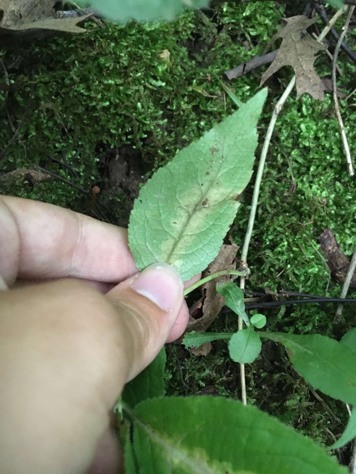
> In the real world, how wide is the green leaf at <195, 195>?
37 mm
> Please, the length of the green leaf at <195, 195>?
90 mm
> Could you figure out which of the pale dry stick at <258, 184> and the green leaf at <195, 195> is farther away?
the pale dry stick
